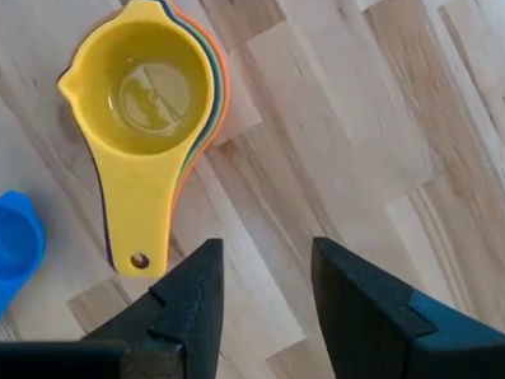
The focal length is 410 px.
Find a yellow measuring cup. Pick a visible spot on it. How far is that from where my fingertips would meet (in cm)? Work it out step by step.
Where the fingertips would meet: at (272, 253), depth ≈ 10.9 cm
Yellow measuring cup: at (144, 82), depth ≈ 24.0 cm
Forward = object depth - fingertip depth = 24.0 - 10.9 = 13.1 cm
Right of the fingertips ≈ -6.2 cm
Down from the fingertips ≈ -7.8 cm
Straight-line distance = √(forward² + right² + down²) = √(13.1² + (-6.2)² + (-7.8)²) = 16.5 cm
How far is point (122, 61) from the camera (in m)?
0.225
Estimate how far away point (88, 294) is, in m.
0.281
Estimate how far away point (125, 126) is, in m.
0.233
